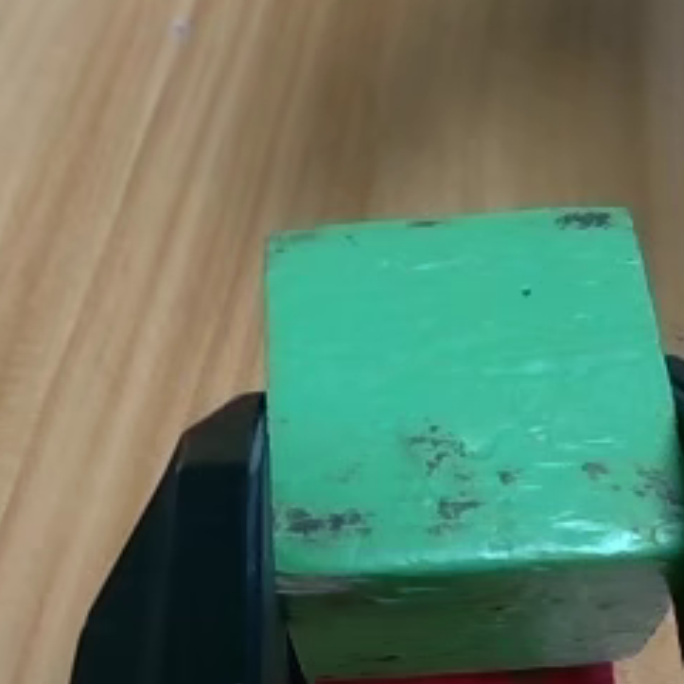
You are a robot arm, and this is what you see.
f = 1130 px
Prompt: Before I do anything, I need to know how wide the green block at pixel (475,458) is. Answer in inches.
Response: 1.6 inches.

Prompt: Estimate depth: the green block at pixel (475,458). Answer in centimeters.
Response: 11.1 centimeters.

